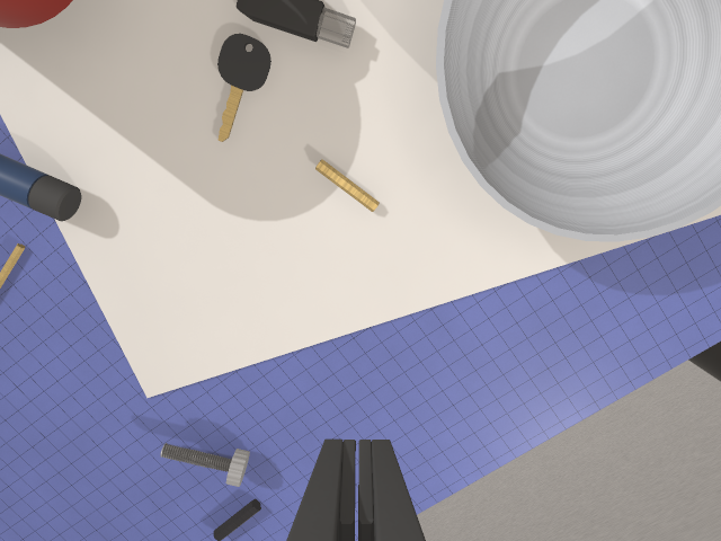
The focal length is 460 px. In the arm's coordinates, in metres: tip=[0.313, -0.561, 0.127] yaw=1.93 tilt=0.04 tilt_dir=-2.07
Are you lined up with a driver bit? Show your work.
Driver bit: at (347, 185)
Where the gripper would land: (366, 270)
Offset right in the picture ≈ -0.010 m
Offset up in the picture ≈ 0.044 m
Picture right, in the arm's axes = (cos(yaw), sin(yaw)) = (cos(1.93), sin(1.93)) = (-0.352, 0.936)
Picture up, in the arm's axes = (-sin(yaw), cos(yaw)) = (-0.936, -0.352)
Move = offset right × picture right + offset up × picture up = -0.010 × (-0.352, 0.936) + 0.044 × (-0.936, -0.352) = (-0.038, -0.025) m
New position = tip + move = (0.313, -0.561) + (-0.038, -0.025) = (0.275, -0.586) m
Length of the move = √((-0.038)² + (-0.025)²) = 0.045 m
Lined up (within 0.02 m)? 0.045 ≥ 0.02, so no
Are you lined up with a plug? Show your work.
Plug: at (301, 19)
Where the gripper would land: (366, 270)
Offset right in the picture ≈ -0.030 m
Offset up in the picture ≈ 0.115 m
Picture right, in the arm's axes = (cos(yaw), sin(yaw)) = (cos(1.93), sin(1.93)) = (-0.352, 0.936)
Picture up, in the arm's axes = (-sin(yaw), cos(yaw)) = (-0.936, -0.352)
Move = offset right × picture right + offset up × picture up = -0.030 × (-0.352, 0.936) + 0.115 × (-0.936, -0.352) = (-0.097, -0.069) m
New position = tip + move = (0.313, -0.561) + (-0.097, -0.069) = (0.216, -0.630) m
Length of the move = √((-0.097)² + (-0.069)²) = 0.119 m
Lined up (within 0.02 m)? 0.119 ≥ 0.02, so no
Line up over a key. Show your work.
Key: at (241, 73)
Where the gripper would land: (366, 270)
Offset right in the picture ≈ -0.060 m
Offset up in the picture ≈ 0.094 m
Picture right, in the arm's axes = (cos(yaw), sin(yaw)) = (cos(1.93), sin(1.93)) = (-0.352, 0.936)
Picture up, in the arm's axes = (-sin(yaw), cos(yaw)) = (-0.936, -0.352)
Move = offset right × picture right + offset up × picture up = -0.060 × (-0.352, 0.936) + 0.094 × (-0.936, -0.352) = (-0.067, -0.089) m
New position = tip + move = (0.313, -0.561) + (-0.067, -0.089) = (0.246, -0.650) m
Length of the move = √((-0.067)² + (-0.089)²) = 0.111 m
Lined up to begin with (within 0.02 m)? 0.111 ≥ 0.02, so no
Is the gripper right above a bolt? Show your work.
Bolt: at (211, 461)
Where the gripper would land: (366, 270)
Offset right in the picture ≈ -0.085 m
Offset up in the picture ≈ -0.111 m
Picture right, in the arm's axes = (cos(yaw), sin(yaw)) = (cos(1.93), sin(1.93)) = (-0.352, 0.936)
Picture up, in the arm's axes = (-sin(yaw), cos(yaw)) = (-0.936, -0.352)
Move = offset right × picture right + offset up × picture up = -0.085 × (-0.352, 0.936) + (-0.111) × (-0.936, -0.352) = (0.134, -0.040) m
New position = tip + move = (0.313, -0.561) + (0.134, -0.040) = (0.447, -0.601) m
Length of the move = √(0.134² + (-0.040)²) = 0.140 m
Lined up (within 0.02 m)? 0.140 ≥ 0.02, so no
